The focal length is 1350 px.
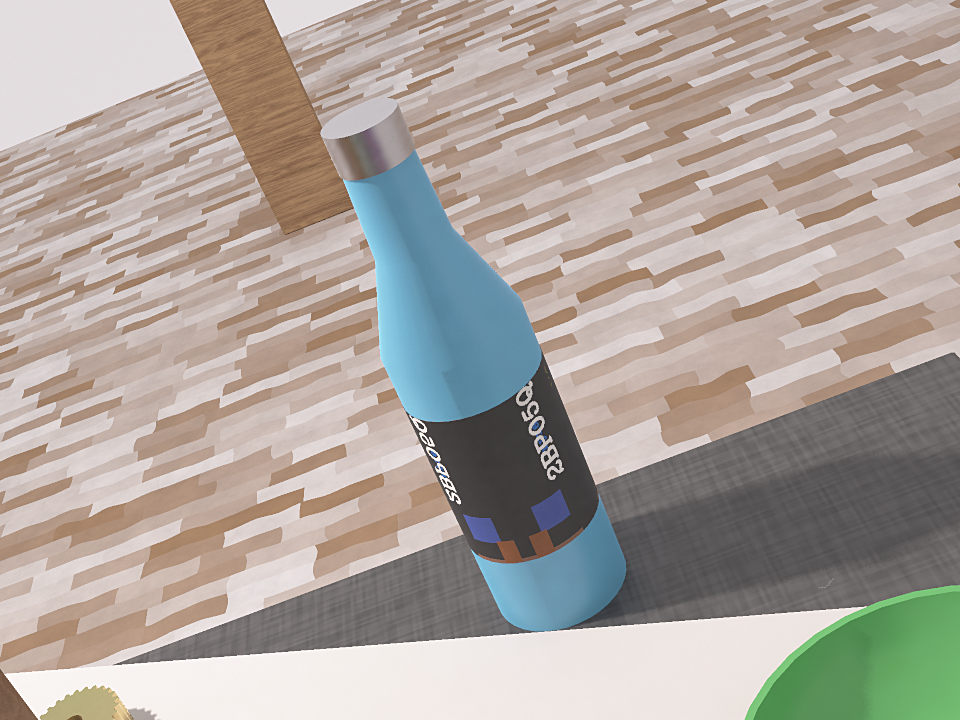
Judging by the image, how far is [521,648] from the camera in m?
0.57

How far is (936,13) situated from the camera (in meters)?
2.95

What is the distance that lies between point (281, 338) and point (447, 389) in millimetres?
2291

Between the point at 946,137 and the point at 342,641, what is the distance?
2.14m

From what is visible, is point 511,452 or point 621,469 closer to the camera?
point 511,452

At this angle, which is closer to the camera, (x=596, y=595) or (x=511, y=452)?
(x=511, y=452)

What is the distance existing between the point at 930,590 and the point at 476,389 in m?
0.18

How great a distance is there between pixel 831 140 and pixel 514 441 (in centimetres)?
225.2

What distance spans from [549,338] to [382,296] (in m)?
1.88

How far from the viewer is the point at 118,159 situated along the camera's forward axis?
4.24 metres

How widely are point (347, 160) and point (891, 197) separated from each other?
2.05 metres

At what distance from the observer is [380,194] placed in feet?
1.59

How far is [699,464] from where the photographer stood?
632mm

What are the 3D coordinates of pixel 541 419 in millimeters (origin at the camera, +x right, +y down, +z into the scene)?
(24, 23, 530)

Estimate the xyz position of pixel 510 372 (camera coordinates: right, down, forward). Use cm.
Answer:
(1.2, 0.5, 51.5)

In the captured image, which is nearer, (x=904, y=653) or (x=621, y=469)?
(x=904, y=653)

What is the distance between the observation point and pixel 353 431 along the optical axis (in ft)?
7.74

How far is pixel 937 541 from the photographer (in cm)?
53.8

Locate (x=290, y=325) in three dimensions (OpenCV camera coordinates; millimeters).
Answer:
(-393, -72, 2802)

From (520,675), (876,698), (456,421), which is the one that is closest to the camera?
(876,698)

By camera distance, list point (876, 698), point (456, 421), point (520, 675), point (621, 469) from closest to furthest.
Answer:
point (876, 698), point (456, 421), point (520, 675), point (621, 469)

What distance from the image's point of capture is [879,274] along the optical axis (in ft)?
7.15

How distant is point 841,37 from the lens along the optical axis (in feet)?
9.91
